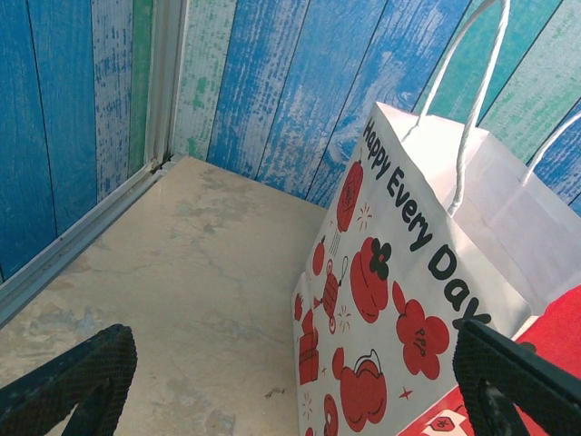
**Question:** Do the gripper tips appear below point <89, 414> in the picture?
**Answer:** No.

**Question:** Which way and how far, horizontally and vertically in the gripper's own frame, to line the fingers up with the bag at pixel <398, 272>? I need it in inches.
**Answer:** It's 2.4 inches to the right and 2.0 inches down in the gripper's frame.

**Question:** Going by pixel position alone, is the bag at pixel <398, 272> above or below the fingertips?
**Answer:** The bag at pixel <398, 272> appears above the fingertips in the shot.

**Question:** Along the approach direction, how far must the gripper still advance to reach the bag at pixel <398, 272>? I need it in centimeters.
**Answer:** I'd say 10.3 centimeters.

